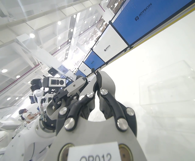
> Let me know the depth of the point at 70,32. Measure in feet.
21.2
> Would you say the point at 20,57 or the point at 135,28 is farther from the camera?
point at 20,57
> i need the depth for the point at 23,73
Measure in feet.
19.3
